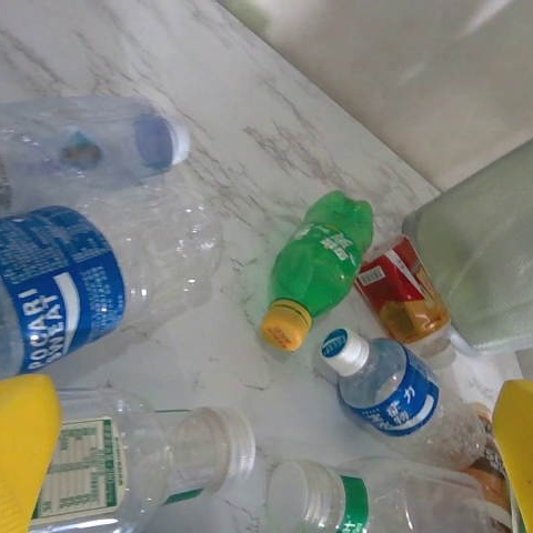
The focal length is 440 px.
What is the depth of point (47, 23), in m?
0.291
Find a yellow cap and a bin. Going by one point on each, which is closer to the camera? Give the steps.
Yellow cap: pixel (285, 325), depth ≈ 27.9 cm
Bin: pixel (523, 261), depth ≈ 43.6 cm
Comparison: 27.9 < 43.6
Closer: yellow cap
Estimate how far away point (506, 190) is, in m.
0.463
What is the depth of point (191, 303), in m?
0.281
